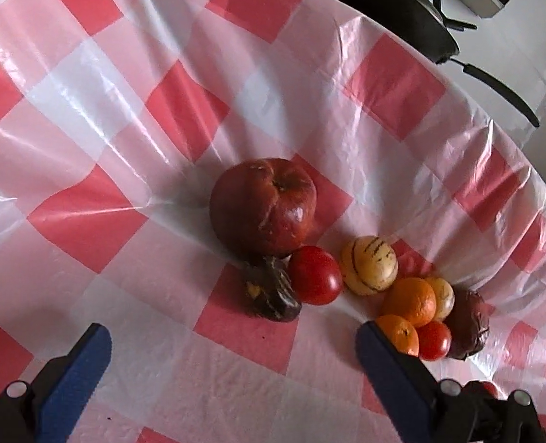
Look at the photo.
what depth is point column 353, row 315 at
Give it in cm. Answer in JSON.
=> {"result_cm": 20.6}
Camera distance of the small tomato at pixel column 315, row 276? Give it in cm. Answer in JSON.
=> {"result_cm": 17.8}
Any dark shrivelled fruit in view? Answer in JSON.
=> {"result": true}
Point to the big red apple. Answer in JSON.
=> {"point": [264, 212]}
